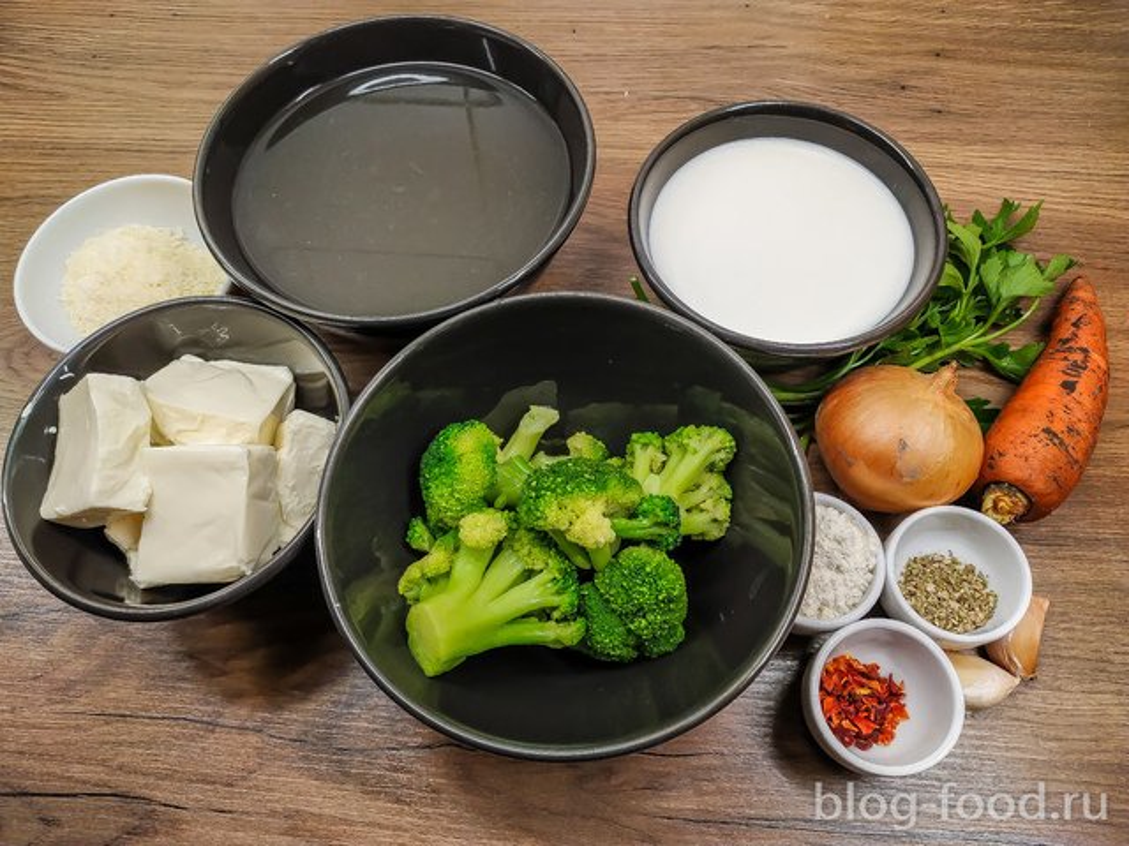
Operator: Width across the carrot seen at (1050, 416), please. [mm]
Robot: 43 millimeters wide.
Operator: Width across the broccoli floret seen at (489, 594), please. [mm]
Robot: 53 millimeters wide.
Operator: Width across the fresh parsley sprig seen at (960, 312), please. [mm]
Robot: 85 millimeters wide.
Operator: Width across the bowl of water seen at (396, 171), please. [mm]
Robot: 187 millimeters wide.
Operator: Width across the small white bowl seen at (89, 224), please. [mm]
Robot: 103 millimeters wide.
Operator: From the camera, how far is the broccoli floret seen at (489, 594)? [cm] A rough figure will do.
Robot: It's 52 centimeters away.
